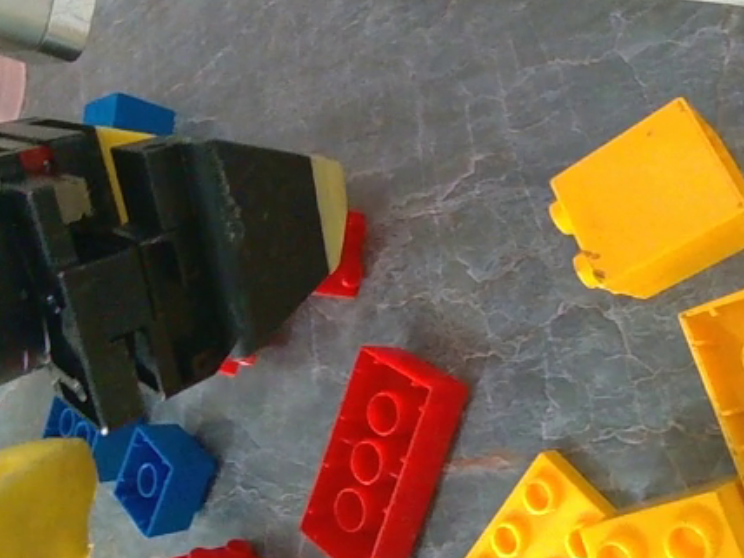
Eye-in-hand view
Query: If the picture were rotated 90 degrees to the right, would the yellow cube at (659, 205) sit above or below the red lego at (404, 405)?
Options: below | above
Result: below
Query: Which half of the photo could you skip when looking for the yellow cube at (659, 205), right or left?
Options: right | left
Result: left
